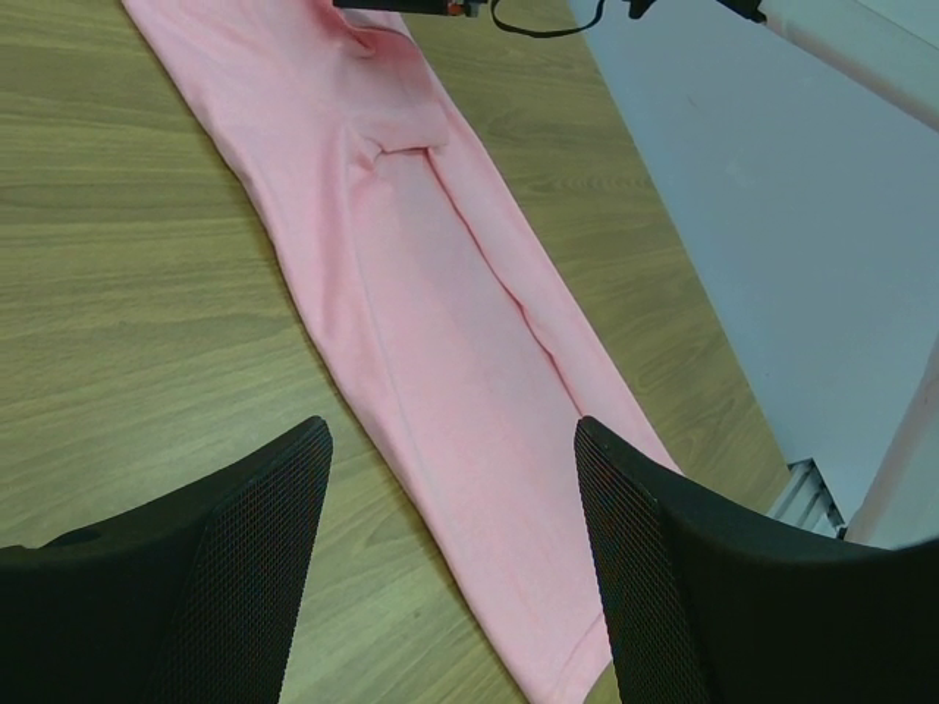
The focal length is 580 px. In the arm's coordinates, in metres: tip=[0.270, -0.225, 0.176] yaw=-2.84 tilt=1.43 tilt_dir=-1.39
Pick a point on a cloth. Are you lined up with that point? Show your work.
Cloth: pixel (461, 351)
Spot straight below the gripper: (227, 532)
Error right in the image ≈ 0.134 m
Error up in the image ≈ 0.143 m
Image right, in the arm's axes = (cos(yaw), sin(yaw)) = (cos(-2.84), sin(-2.84)) = (-0.955, -0.297)
Image up, in the arm's axes = (-sin(yaw), cos(yaw)) = (0.297, -0.955)
Move = error right × image right + error up × image up = 0.134 × (-0.955, -0.297) + 0.143 × (0.297, -0.955) = (-0.085, -0.176) m
Goal = tip + move = (0.270, -0.225) + (-0.085, -0.176) = (0.185, -0.401) m
Distance to move = √((-0.085)² + (-0.176)²) = 0.195 m
Lined up (within 0.02 m)? 0.195 ≥ 0.02, so no
